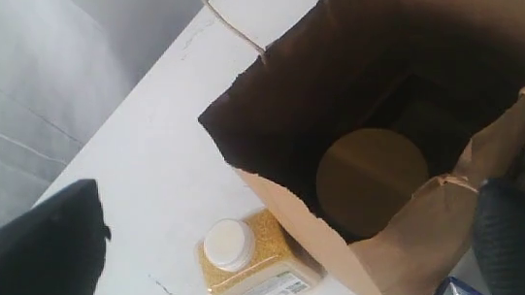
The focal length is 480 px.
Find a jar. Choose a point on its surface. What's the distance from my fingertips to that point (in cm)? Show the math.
Where the fingertips would meet: at (289, 212), depth ≈ 12.0 cm
Jar: at (374, 182), depth ≈ 39.0 cm
Forward = object depth - fingertip depth = 39.0 - 12.0 = 27.0 cm
Right of the fingertips ≈ 7.2 cm
Down from the fingertips ≈ 4.8 cm
Total distance = √(forward² + right² + down²) = √(27.0² + 7.2² + 4.8²) = 28.4 cm
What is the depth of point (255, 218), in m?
0.442
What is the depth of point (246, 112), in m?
0.368
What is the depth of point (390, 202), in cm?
37.7
